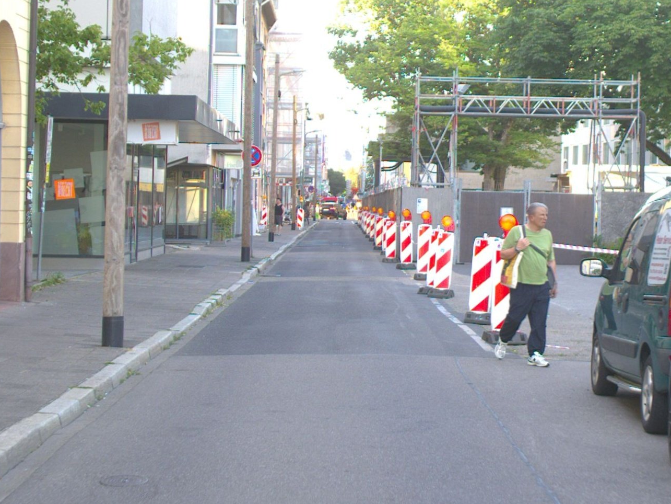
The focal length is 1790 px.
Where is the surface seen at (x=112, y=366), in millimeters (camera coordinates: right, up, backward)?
(-2020, -1031, -16251)

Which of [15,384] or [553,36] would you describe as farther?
[553,36]

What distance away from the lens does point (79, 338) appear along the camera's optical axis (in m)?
19.0

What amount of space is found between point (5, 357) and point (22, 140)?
8.73 m

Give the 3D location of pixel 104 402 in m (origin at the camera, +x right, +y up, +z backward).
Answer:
(-1.78, -1.15, -13.88)

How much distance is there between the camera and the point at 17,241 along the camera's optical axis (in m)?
24.9

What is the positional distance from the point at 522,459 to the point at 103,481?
8.61ft

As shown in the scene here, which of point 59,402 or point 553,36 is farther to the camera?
point 553,36

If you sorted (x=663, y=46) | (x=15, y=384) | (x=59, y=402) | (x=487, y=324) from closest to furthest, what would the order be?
(x=59, y=402) → (x=15, y=384) → (x=487, y=324) → (x=663, y=46)

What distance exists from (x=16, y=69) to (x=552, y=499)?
16.5 meters

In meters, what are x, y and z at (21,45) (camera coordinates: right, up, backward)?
(-4.27, 2.78, -24.34)

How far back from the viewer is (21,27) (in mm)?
23876

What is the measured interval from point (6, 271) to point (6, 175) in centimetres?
132

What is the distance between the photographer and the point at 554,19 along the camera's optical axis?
237ft

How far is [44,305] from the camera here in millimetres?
24555

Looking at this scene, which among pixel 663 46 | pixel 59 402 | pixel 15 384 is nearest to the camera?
pixel 59 402

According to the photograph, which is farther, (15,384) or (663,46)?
(663,46)

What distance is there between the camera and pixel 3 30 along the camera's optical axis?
2230 centimetres

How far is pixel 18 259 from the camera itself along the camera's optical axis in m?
24.9

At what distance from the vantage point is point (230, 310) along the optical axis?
2685 centimetres

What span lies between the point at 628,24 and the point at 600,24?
3.66 ft

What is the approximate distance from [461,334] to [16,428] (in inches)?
426

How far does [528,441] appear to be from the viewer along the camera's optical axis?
11910 millimetres
